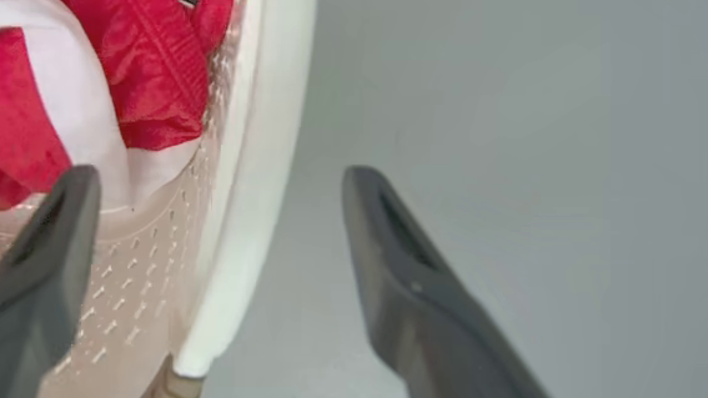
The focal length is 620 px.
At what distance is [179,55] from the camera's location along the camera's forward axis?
24.7 centimetres

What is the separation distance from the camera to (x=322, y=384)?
1.088 ft

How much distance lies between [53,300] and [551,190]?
0.919ft

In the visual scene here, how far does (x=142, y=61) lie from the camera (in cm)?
24.5

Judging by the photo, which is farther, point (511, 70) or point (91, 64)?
point (511, 70)

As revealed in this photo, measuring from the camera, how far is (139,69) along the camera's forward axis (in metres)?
0.246

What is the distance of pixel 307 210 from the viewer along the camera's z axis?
0.312 m

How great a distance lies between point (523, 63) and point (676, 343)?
161 mm

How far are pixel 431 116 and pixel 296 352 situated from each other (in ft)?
0.448

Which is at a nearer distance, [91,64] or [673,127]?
[91,64]

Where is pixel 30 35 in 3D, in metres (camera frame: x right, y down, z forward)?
(-0.124, -0.063, 0.215)

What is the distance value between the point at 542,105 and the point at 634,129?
0.146 ft

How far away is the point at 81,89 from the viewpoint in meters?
0.230

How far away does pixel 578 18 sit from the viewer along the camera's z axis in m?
0.308

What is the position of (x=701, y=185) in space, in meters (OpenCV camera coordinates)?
(0.160, -0.008, 0.333)

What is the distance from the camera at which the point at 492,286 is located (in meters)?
0.333

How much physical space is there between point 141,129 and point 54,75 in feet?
0.145

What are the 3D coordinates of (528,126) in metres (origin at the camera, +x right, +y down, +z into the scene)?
(0.080, -0.035, 0.317)

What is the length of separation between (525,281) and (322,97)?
0.444ft

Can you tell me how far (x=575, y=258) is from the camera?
33.5 cm
